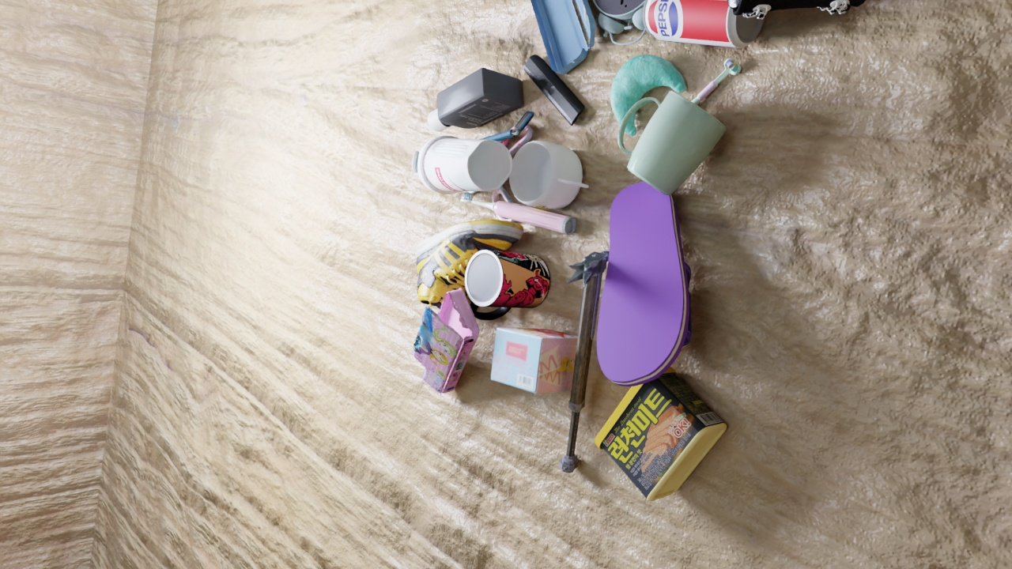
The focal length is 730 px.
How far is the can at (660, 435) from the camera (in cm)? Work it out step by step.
Edge pixels: (621, 469), (699, 395)
Physical span across the line of sight ~ 13.1 cm
Apparent span = sqrt((699 - 621)**2 + (469 - 395)**2) = 108 px
Distance from the camera = focal length * physical span / apparent span = 730 * 13.1 / 108 = 88.5 cm
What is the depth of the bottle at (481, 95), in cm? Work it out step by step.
Edge pixels: (428, 124), (521, 81)
Physical span across the line of sight ~ 16.5 cm
Apparent span = sqrt((521 - 428)**2 + (124 - 81)**2) = 102 px
Distance from the camera = focal length * physical span / apparent span = 730 * 16.5 / 102 = 118.1 cm
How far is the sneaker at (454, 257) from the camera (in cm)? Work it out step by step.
Edge pixels: (420, 301), (515, 222)
Physical span across the line of sight ~ 19.7 cm
Apparent span = sqrt((515 - 420)**2 + (301 - 222)**2) = 124 px
Distance from the camera = focal length * physical span / apparent span = 730 * 19.7 / 124 = 116.0 cm
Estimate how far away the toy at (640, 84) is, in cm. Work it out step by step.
Edge pixels: (613, 115), (672, 63)
Physical span across the line of sight ~ 10.3 cm
Apparent span = sqrt((672 - 613)**2 + (115 - 63)**2) = 79 px
Distance from the camera = focal length * physical span / apparent span = 730 * 10.3 / 79 = 95.2 cm
